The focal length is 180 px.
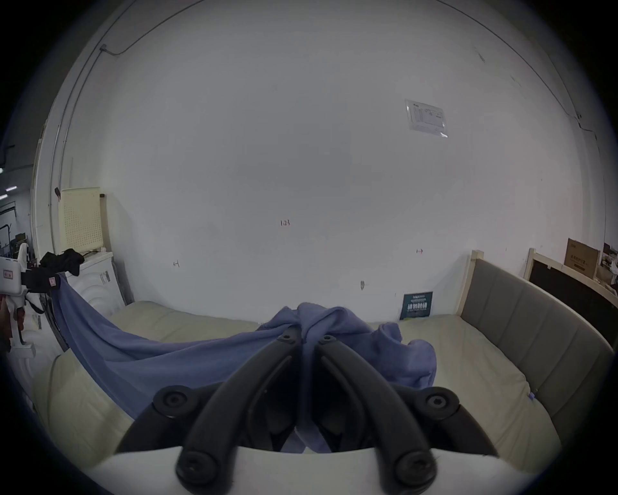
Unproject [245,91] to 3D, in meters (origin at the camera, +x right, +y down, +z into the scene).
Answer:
(-0.298, -0.730, 0.615)

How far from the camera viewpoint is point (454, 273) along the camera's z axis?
75.8 centimetres

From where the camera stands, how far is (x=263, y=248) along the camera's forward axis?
0.781m

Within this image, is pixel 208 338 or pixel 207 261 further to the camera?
pixel 207 261

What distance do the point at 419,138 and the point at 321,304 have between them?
0.891 m

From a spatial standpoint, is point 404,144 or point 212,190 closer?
point 404,144

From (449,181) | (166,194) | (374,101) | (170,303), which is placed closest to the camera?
(374,101)

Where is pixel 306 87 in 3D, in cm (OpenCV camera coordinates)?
(-1.0, -70.5, 60.5)

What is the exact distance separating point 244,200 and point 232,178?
0.115m

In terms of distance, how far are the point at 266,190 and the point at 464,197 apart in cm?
94.7

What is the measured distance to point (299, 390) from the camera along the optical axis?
8.0 cm

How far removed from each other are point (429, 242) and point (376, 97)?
70.6cm

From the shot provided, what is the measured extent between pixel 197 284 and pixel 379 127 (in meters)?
1.160

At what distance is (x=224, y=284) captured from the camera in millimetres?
833

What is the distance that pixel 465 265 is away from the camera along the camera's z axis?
2.425 ft

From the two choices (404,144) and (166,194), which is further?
(166,194)

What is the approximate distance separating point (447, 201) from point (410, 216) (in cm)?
22.7

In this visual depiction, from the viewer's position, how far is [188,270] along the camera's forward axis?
83.4cm

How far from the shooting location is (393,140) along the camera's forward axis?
64.3 centimetres

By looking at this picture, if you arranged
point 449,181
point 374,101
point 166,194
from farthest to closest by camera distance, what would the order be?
1. point 166,194
2. point 449,181
3. point 374,101

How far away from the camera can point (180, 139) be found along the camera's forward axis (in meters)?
0.677

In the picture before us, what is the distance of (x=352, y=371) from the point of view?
62mm

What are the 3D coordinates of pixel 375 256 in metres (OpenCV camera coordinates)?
(0.288, 0.039, 0.764)
